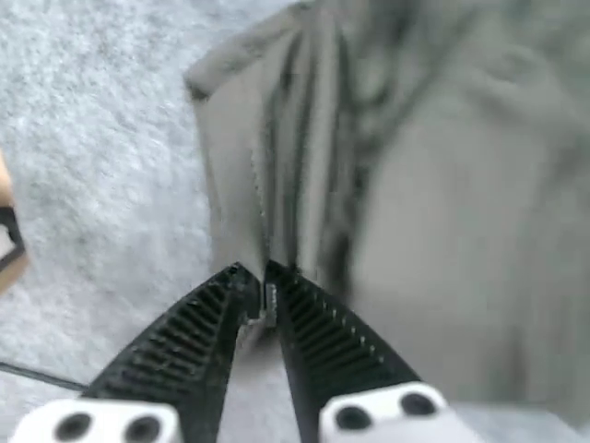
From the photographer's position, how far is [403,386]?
0.08 metres

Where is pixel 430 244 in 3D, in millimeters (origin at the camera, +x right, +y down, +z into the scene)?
(47, 9, 140)

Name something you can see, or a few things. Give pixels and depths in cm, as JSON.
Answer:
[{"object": "shirt", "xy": [442, 231], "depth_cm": 13.8}]

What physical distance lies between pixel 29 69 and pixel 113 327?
0.10m

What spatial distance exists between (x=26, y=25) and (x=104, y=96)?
0.03 m

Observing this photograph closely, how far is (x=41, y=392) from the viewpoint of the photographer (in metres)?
0.21

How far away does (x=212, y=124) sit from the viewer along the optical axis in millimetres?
131

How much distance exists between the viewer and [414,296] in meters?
0.15

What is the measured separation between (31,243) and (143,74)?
3.38 inches

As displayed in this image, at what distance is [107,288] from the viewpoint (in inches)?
6.73

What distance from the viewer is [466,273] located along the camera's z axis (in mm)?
143

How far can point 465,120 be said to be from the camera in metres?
0.12

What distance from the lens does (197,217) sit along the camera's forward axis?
150 millimetres

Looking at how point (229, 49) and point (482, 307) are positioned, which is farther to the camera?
point (482, 307)

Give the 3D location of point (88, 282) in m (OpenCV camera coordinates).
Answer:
(-0.082, 0.027, 0.171)

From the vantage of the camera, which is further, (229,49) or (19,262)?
(19,262)

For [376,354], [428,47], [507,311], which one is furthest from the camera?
[507,311]

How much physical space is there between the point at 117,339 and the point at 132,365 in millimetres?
107
